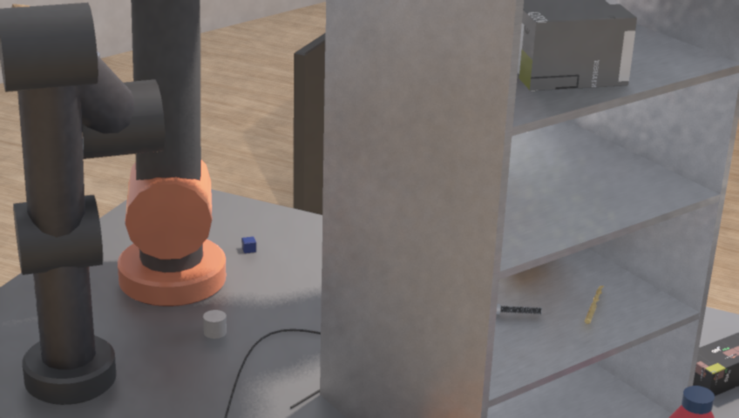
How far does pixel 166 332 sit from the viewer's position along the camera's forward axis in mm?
1590

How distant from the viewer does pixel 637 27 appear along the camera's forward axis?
134.4 cm

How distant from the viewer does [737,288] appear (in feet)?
10.334

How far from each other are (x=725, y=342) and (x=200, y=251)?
0.665m

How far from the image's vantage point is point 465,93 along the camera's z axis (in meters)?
1.124

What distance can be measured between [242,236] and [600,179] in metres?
0.640

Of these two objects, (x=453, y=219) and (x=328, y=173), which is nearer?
(x=453, y=219)

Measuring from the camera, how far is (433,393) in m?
1.283

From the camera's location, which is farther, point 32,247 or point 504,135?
point 32,247

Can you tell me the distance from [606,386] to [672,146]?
12.22 inches

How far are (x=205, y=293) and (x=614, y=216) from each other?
23.75 inches

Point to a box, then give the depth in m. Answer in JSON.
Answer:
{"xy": [575, 44], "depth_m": 1.161}

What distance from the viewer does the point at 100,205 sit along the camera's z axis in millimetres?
3445

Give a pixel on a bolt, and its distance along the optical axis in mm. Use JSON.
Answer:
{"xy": [518, 309], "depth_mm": 1360}

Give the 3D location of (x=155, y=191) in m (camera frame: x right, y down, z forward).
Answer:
(-0.261, -0.022, 1.578)

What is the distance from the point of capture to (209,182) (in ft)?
5.535

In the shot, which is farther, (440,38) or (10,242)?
(10,242)

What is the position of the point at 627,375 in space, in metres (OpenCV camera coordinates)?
(0.300, 0.194, 1.500)

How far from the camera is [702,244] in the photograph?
4.440 ft
